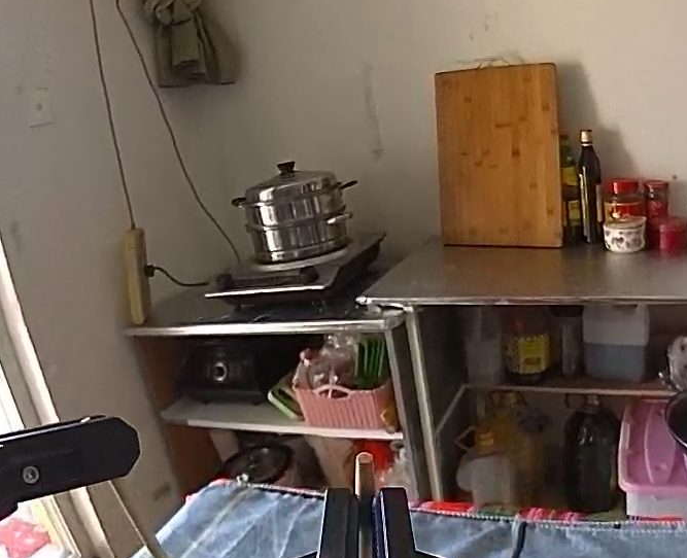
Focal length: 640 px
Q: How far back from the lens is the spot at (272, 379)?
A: Around 1.536 metres.
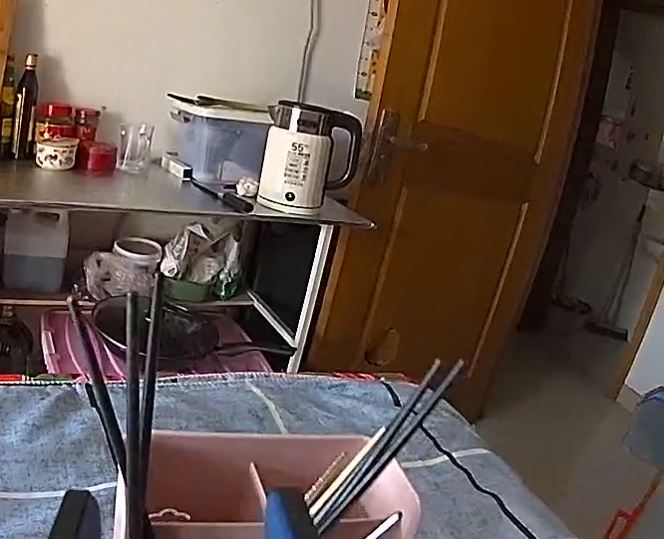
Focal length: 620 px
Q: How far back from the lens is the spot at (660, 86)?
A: Around 3.215 metres.
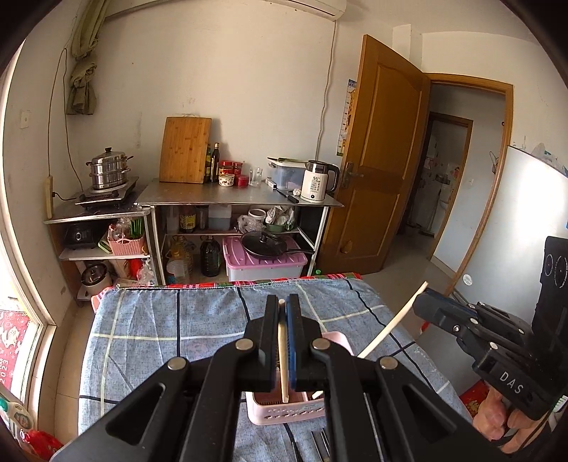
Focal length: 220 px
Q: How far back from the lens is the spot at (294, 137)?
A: Around 1.453 metres.
